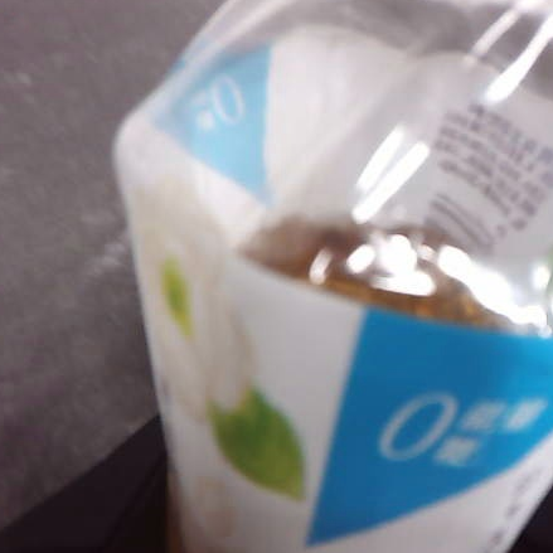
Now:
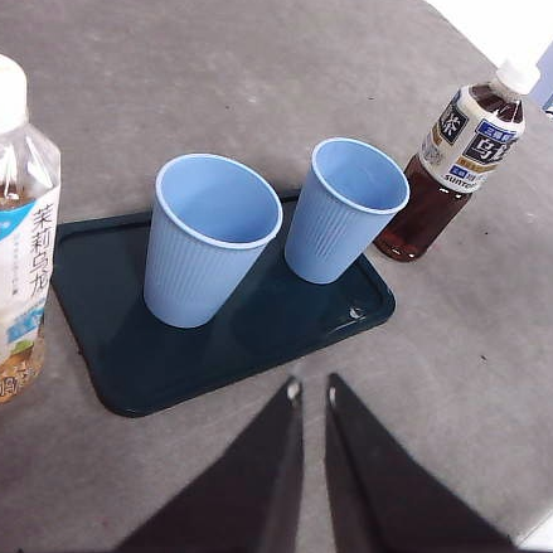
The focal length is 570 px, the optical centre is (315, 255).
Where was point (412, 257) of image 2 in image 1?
out of view
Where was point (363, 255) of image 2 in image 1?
out of view
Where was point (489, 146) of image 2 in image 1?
out of view
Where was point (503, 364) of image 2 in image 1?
out of view
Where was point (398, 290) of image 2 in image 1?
out of view
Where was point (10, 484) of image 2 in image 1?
out of view
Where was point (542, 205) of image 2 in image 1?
out of view
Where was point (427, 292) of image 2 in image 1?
out of view
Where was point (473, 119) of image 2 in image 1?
out of view
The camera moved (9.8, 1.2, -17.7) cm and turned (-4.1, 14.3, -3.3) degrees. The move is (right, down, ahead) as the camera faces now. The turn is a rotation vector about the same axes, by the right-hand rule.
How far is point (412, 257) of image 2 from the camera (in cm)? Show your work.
Same point in image 1: out of view, so can't triangulate
Depth by eye ~ 57.8 cm
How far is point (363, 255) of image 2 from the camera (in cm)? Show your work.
Same point in image 1: out of view, so can't triangulate
Depth by eye ~ 55.7 cm
